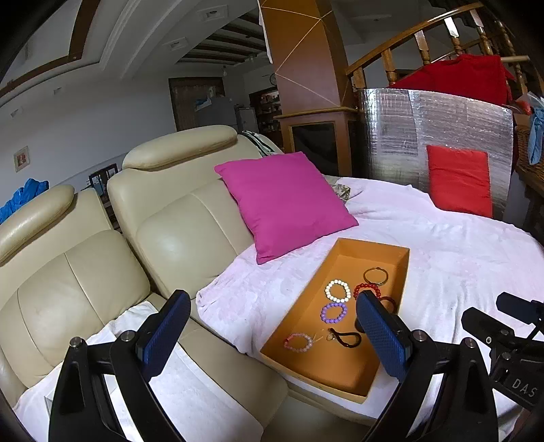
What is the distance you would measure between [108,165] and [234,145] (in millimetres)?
3412

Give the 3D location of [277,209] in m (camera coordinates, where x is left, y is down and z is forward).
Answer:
(-0.018, -0.073, 0.632)

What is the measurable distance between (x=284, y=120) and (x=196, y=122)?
3905 mm

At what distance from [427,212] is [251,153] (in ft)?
2.78

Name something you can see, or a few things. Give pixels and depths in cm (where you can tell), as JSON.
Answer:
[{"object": "pink bead bracelet", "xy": [298, 342]}, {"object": "orange tray", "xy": [340, 369], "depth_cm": 29.7}, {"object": "cream leather sofa", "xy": [177, 238], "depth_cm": 57.9}, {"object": "magenta cushion", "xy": [286, 201], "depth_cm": 64.9}]

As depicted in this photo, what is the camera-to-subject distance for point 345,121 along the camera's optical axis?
949 mm

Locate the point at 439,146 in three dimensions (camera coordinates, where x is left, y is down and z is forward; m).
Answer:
(-0.952, -0.496, 0.821)

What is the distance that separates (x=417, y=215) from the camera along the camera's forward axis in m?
0.68

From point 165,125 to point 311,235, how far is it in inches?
169.34

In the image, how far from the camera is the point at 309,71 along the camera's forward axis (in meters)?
0.89

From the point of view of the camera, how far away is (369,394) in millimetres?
255

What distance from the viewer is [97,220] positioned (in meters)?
0.57

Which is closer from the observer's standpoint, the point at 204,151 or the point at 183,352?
the point at 183,352

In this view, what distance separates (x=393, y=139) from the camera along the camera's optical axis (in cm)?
99.0

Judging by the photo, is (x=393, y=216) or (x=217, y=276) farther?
(x=393, y=216)

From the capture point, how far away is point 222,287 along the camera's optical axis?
56.7 cm

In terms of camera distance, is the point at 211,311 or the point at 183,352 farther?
the point at 211,311

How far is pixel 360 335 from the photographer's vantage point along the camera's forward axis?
0.34 metres
